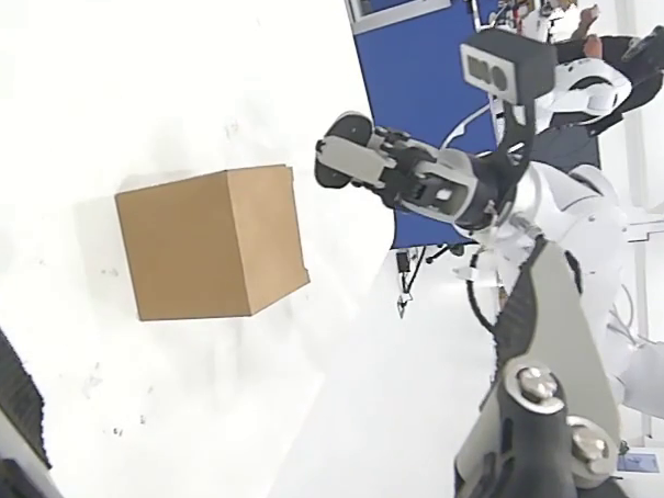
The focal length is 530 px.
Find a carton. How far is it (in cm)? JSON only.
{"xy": [211, 239], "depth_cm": 29.5}
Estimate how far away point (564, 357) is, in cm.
9.3
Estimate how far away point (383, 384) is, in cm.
293.3
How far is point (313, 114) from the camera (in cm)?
60.6
